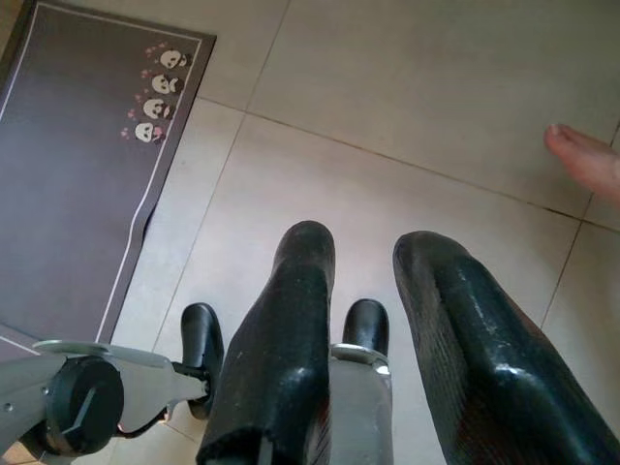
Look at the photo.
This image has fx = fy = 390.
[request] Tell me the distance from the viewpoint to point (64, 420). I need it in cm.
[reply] 31.2 cm
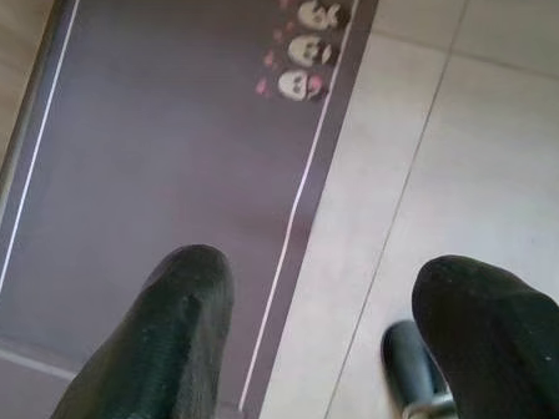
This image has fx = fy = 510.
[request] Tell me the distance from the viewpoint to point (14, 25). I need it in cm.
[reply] 70.3 cm
